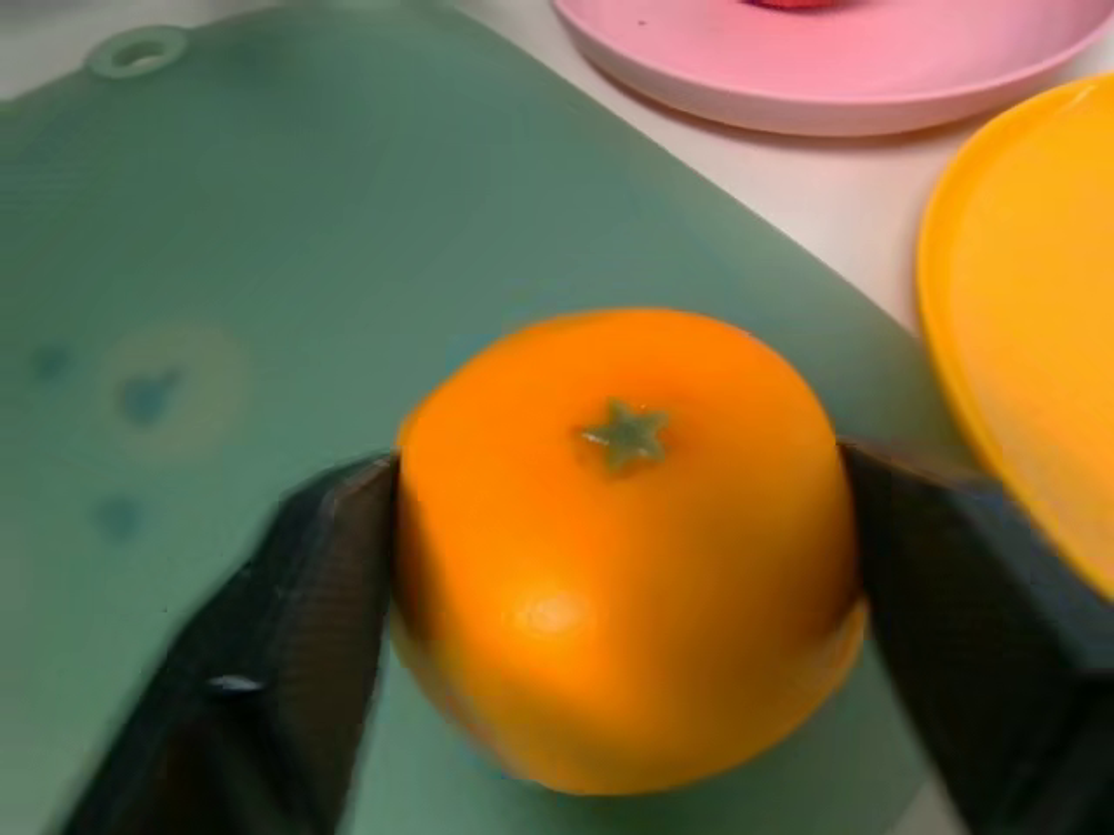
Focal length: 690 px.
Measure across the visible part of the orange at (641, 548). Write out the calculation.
Actual size ≈ 5.9 cm
Edges: (397, 576), (852, 525)
Size in the image = √((852 - 397)² + (576 - 525)²) = 458 px
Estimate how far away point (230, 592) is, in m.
0.064
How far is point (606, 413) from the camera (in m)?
0.088
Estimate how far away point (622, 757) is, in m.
0.078
